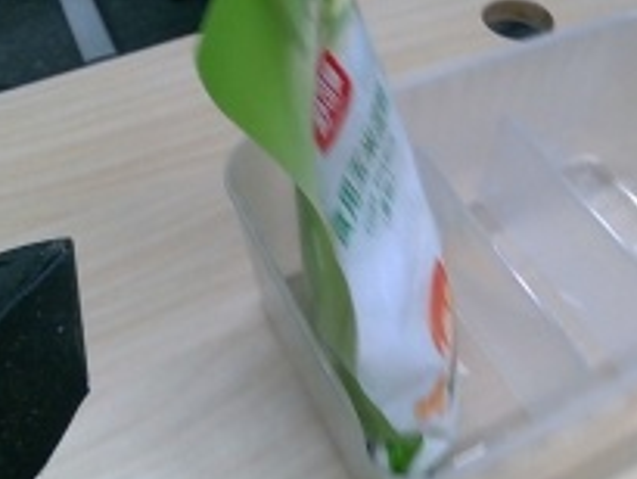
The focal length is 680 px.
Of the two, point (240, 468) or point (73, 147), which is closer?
point (240, 468)

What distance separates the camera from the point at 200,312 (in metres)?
0.33

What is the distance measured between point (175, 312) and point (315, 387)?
0.09 m

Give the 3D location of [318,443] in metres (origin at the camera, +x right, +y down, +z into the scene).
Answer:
(0.000, 0.089, 0.292)

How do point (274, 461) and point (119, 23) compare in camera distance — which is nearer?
point (274, 461)

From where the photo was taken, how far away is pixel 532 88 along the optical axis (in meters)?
0.33

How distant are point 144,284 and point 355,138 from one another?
0.585ft

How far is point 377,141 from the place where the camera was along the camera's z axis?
21.3 centimetres

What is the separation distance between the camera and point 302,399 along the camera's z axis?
0.998 ft

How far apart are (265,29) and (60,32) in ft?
4.98

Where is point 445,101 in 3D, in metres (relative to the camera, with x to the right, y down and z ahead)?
(0.058, -0.063, 0.310)

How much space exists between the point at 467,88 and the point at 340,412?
0.520 feet

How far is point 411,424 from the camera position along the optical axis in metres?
0.24

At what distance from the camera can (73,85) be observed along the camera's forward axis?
1.427ft

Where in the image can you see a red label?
(334,97)

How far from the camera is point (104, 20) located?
1545mm

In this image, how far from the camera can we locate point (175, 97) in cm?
42.8
